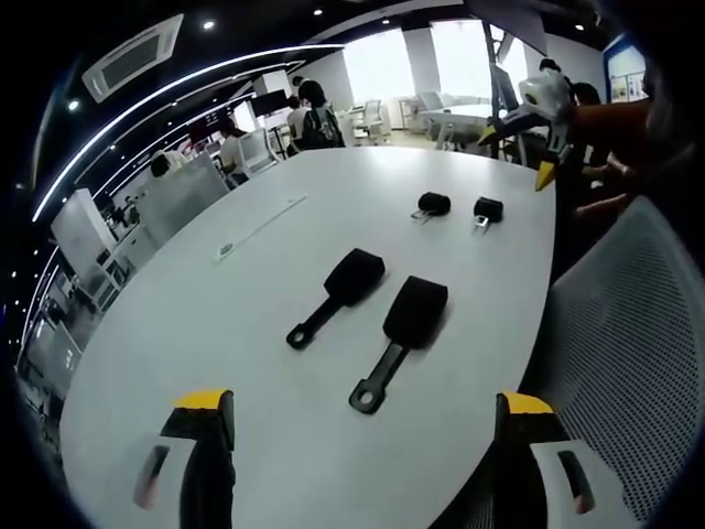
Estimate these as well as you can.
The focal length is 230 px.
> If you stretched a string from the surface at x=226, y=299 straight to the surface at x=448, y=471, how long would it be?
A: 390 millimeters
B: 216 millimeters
A
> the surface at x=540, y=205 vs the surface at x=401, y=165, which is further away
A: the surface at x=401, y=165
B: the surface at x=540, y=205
A
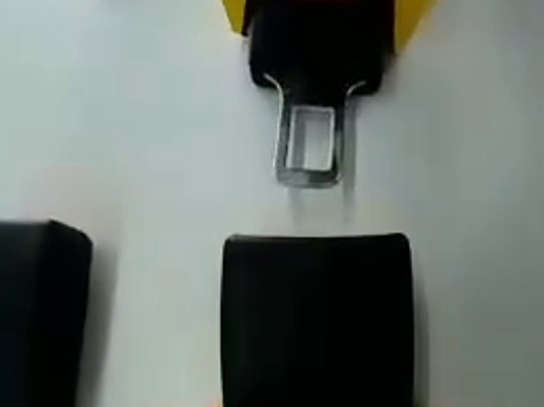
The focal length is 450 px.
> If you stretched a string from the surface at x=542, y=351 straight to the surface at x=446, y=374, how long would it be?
35 millimeters
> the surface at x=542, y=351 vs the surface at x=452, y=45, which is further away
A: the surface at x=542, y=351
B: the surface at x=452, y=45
B
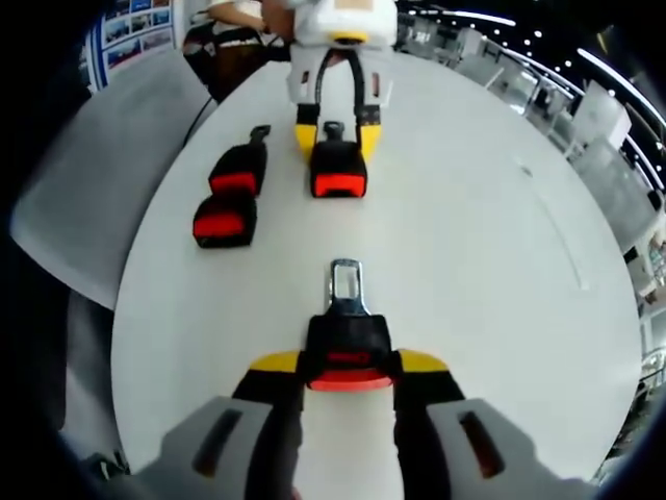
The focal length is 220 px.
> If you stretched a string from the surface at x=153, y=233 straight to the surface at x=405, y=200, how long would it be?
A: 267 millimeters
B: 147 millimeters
A
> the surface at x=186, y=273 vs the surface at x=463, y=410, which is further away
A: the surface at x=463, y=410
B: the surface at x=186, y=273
B
